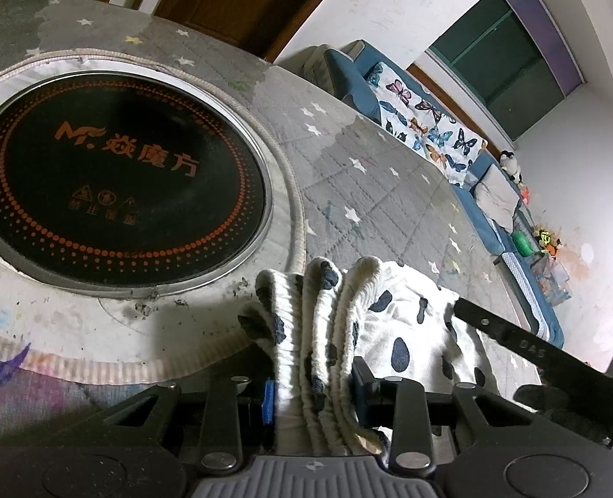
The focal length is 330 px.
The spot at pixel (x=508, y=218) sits 265 cm from the camera.
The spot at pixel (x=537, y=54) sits 238 cm from the camera.
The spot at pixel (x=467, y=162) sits 236 cm from the camera.
